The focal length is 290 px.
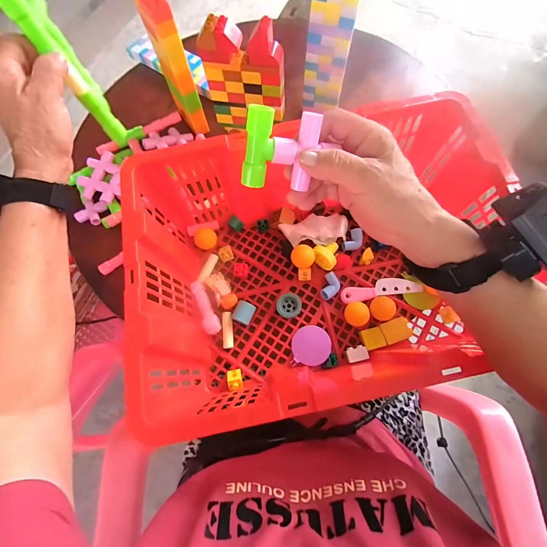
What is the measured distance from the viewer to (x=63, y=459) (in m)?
0.239

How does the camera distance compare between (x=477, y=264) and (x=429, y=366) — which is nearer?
(x=477, y=264)

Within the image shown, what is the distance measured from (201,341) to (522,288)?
15.48 inches

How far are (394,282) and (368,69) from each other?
0.474 meters

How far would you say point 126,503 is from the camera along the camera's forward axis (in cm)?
35.7

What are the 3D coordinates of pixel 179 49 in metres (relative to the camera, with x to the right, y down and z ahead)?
(-0.147, -0.350, 0.456)

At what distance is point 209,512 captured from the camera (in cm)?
24.5

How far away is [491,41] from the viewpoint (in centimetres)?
129.1

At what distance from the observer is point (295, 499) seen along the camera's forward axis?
0.877 feet

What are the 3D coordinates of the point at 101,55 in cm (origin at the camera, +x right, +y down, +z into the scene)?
(-83.6, -106.1, 141.9)

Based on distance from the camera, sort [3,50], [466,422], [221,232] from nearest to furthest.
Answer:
[3,50], [466,422], [221,232]

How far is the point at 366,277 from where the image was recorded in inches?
18.74

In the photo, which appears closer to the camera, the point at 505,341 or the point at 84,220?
the point at 505,341

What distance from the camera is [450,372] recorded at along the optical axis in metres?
0.282

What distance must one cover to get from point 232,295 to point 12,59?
0.341 metres

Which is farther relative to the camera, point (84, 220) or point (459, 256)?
point (84, 220)

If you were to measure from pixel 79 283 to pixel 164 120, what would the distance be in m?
0.354

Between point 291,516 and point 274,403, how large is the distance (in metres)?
0.086

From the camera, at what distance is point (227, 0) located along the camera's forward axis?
1469 millimetres

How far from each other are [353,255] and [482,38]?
1.529 meters

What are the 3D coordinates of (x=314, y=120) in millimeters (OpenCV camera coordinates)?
(31, -116, 221)

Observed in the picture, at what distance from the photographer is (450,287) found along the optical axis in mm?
239

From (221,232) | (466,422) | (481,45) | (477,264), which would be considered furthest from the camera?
(481,45)
